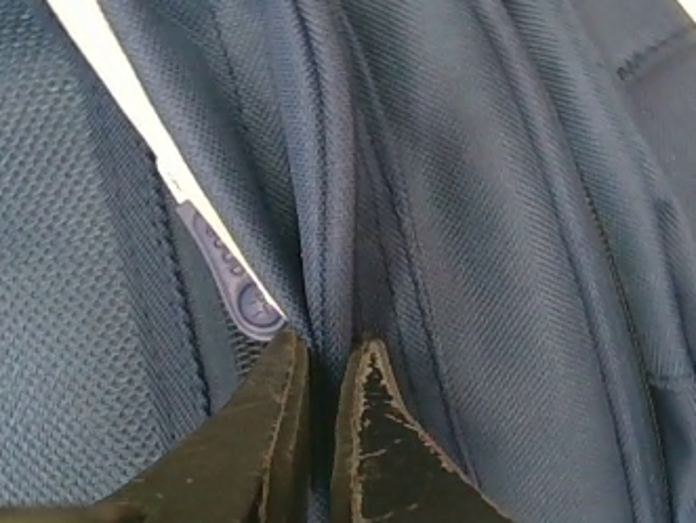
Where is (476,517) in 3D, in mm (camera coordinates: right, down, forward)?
(12, 23, 76)

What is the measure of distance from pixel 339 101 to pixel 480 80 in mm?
32

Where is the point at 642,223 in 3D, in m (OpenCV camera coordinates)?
(0.061, -0.008, 0.166)

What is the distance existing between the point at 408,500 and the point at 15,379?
0.358 feet

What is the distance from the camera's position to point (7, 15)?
15.3 cm

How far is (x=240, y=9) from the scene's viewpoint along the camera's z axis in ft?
0.50

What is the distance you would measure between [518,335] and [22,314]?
96mm

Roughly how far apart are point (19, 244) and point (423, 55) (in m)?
0.09

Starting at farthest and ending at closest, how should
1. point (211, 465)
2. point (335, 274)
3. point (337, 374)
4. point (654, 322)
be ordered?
point (654, 322) > point (335, 274) > point (337, 374) > point (211, 465)

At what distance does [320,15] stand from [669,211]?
82 mm

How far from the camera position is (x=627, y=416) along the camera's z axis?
16.5 cm

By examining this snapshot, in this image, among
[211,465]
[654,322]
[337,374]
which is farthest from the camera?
[654,322]

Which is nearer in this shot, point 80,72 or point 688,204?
point 80,72

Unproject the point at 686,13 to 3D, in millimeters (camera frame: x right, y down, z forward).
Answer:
(82, -60, 192)

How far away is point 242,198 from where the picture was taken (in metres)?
0.15

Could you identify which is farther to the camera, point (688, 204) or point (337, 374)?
point (688, 204)

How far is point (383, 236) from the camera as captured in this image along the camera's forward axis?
16.2 centimetres

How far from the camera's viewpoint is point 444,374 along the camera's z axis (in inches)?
6.41

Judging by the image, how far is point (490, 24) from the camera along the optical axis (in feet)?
0.53

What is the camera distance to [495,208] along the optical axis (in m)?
0.16

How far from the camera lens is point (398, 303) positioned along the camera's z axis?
0.16 metres

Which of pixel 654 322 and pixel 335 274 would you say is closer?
pixel 335 274

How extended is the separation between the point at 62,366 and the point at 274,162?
2.24 inches
